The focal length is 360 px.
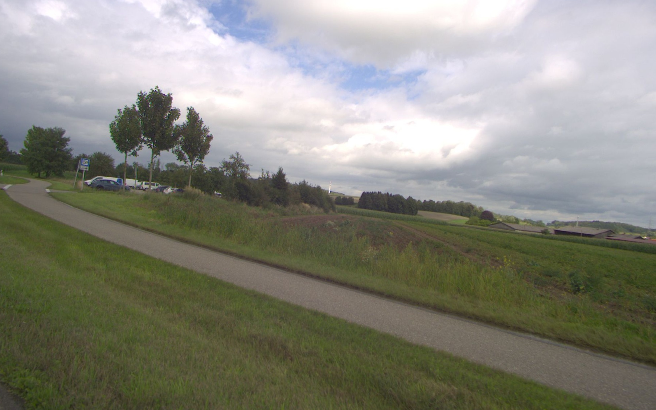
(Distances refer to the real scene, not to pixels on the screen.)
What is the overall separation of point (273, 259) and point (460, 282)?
4.83 metres

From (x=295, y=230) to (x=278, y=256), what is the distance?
2241 mm

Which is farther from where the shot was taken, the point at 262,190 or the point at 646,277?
the point at 262,190

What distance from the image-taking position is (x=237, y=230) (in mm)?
13078

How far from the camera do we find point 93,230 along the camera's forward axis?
1152cm

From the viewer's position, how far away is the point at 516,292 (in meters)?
8.11

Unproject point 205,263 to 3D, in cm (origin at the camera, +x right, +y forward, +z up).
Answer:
(-293, 853, -135)

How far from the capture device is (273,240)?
39.5 ft

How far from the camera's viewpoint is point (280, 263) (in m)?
9.48

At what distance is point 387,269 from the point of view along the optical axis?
365 inches

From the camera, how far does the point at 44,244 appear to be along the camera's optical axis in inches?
319

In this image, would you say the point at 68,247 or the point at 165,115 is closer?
the point at 68,247

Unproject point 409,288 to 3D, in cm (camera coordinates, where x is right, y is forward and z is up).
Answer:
(186, 821, -185)

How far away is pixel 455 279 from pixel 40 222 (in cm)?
1235

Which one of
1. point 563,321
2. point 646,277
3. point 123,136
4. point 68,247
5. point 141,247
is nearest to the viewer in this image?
point 563,321

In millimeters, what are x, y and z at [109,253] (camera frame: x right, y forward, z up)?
(-4832, 7808, -1038)

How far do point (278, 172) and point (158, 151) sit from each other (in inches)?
1291

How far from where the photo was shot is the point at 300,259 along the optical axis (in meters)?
10.2

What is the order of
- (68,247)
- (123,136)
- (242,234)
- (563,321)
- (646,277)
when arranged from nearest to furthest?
1. (563,321)
2. (68,247)
3. (242,234)
4. (646,277)
5. (123,136)

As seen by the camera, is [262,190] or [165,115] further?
[262,190]

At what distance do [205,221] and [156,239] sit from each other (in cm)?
280

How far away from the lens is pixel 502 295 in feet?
25.6

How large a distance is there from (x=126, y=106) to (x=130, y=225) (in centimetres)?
1800
